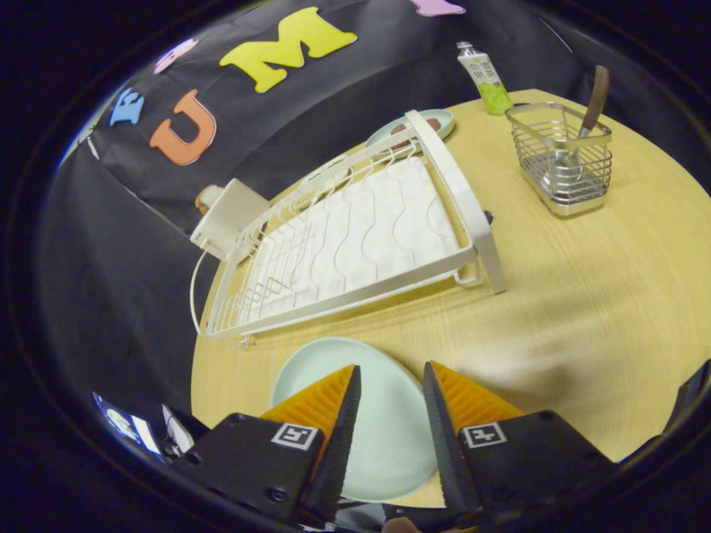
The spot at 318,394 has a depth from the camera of 11 cm.
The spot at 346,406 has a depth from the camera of 10 cm.
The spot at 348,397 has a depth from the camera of 11 cm.
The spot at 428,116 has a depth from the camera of 41 cm.
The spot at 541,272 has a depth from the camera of 16 cm.
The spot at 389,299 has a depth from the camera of 24 cm.
